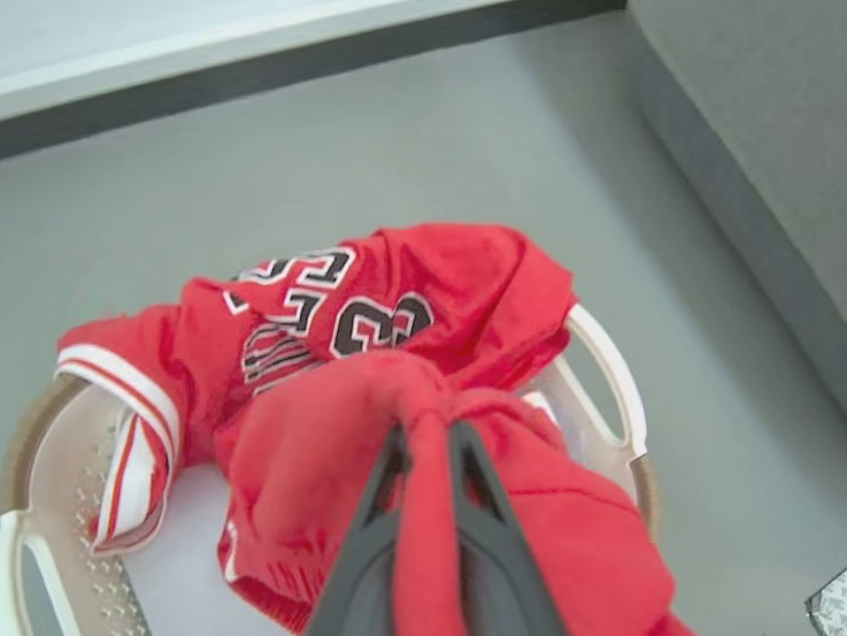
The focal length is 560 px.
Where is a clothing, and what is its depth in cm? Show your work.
Position in the image: (448, 291)
Edge pixels: (117, 432), (544, 253)
Size in pixels = √((544 - 117)² + (432 - 253)²) = 463 px
Physical size ≈ 24.5 cm
Distance = focal length · physical size / size in pixels = 560 · 24.5 / 463 = 29.6 cm
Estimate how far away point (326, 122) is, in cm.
52.4
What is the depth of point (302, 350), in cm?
33.0
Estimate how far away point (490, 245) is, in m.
0.316
